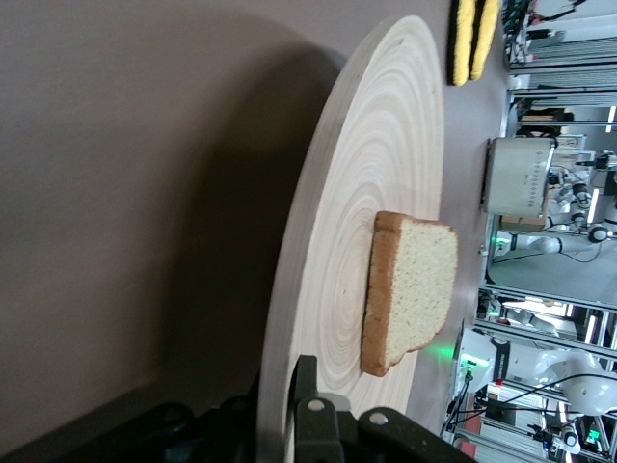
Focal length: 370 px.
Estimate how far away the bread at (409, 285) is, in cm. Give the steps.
Real span ≈ 10.2 cm
Opposite edges: (401, 359), (418, 220)
Apparent span = √((418 − 401)² + (359 − 220)²) = 140 px
Depth = focal length × real span / apparent span = 370 × 10.2 / 140 = 27.0 cm
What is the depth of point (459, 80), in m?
0.50
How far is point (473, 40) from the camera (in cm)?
49.6
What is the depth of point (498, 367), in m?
1.10
